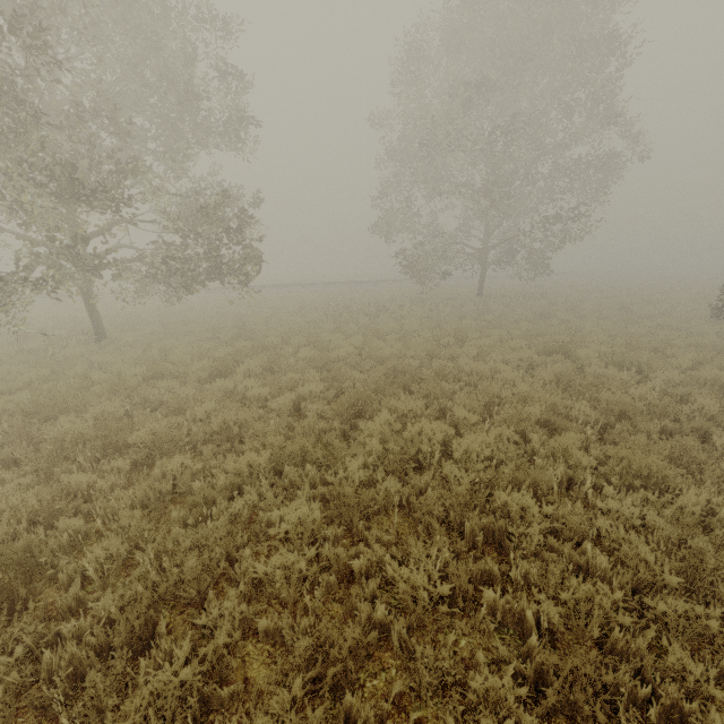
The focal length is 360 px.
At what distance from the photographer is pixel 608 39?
615 inches

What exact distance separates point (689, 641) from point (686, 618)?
0.19 metres

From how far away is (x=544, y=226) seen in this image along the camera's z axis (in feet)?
69.3

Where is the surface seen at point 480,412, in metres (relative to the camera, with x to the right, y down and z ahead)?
(2.37, 1.01, 7.25)

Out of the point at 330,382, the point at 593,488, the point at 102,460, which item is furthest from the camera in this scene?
the point at 330,382

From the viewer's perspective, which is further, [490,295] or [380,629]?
[490,295]

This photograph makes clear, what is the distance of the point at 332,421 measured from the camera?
288 inches

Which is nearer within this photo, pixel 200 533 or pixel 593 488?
pixel 200 533

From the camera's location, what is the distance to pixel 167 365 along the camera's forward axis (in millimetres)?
9953

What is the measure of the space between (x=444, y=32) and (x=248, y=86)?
38.2 feet

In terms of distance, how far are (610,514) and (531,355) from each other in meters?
6.96

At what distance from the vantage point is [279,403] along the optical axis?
7457 millimetres

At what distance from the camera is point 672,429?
6.81 meters

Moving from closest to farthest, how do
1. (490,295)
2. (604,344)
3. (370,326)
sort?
(604,344)
(370,326)
(490,295)

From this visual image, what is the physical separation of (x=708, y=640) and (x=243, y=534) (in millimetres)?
4817

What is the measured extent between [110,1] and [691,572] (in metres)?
20.7

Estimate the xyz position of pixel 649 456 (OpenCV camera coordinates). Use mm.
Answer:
(4234, 1389, 5324)

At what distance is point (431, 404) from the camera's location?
8125 millimetres

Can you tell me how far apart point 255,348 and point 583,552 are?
11.0 m

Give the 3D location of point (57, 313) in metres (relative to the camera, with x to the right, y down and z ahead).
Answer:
(-17.86, -2.82, 21.20)

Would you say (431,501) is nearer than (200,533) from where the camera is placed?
No

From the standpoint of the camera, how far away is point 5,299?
31.7 feet
